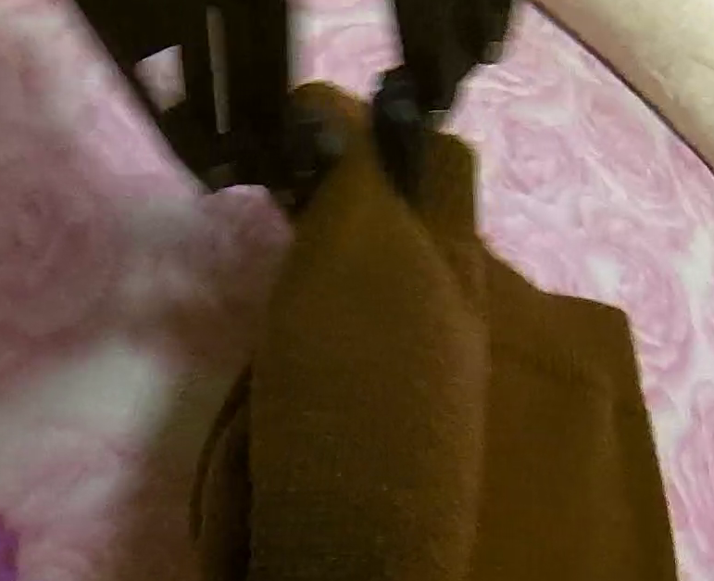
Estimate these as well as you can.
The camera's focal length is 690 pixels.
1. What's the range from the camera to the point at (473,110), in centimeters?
Approx. 40.2 centimeters
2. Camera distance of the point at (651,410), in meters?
Approx. 0.342 meters
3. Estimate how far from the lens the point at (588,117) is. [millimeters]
Approx. 480 millimeters
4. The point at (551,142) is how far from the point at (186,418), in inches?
Approx. 12.4 inches
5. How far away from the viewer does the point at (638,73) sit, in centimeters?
Approx. 53.9 centimeters
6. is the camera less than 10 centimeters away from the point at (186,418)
No
